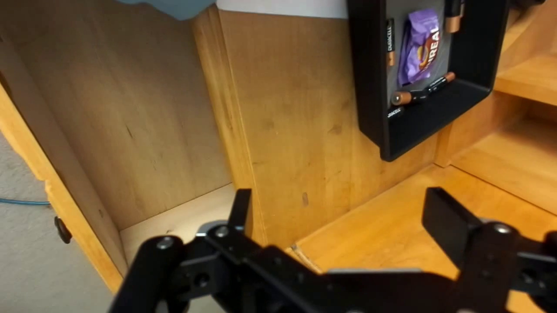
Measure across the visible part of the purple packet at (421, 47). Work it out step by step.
Real size ≈ 3.6 cm
Edges: (402, 45), (437, 50)
Size in pixels = √((437 - 402)² + (50 - 45)²) = 35 px
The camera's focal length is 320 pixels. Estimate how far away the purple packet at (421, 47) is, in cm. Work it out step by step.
Depth = focal length · real size / size in pixels = 320 · 3.6 / 35 = 32.9 cm
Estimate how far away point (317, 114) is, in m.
0.30
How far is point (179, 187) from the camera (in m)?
0.44
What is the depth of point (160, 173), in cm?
41.9
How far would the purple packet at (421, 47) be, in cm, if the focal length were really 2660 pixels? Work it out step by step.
Depth = focal length · real size / size in pixels = 2660 · 3.6 / 35 = 273.6 cm
